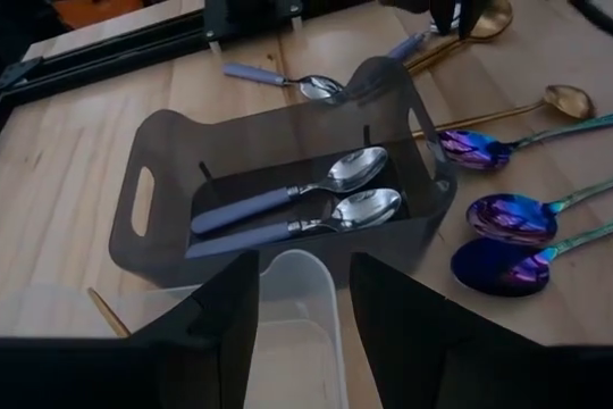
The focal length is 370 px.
[request] Of the gripper's left or right sides in the wrist camera view, which one has the purple-and-teal spoon at (509, 217)?
[reply] right
[request] Which is horizontally closer to the image's right edge, the handle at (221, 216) or the gold spoon at (564, 97)?
[reply] the gold spoon
[request] With respect to the purple-and-teal spoon at (509, 217), does a leftward slide of the gripper in the camera image move it toward it or away from it?
[reply] away from it
[request] Would it be a mistake to describe the handle as being to the left of the gold spoon at (564, 97) in this photo?
[reply] no
[request] If a horizontal line sweeps down the photo from its top edge, which would it touch first, the handle or the gold spoon at (564, 97)?
[reply] the gold spoon
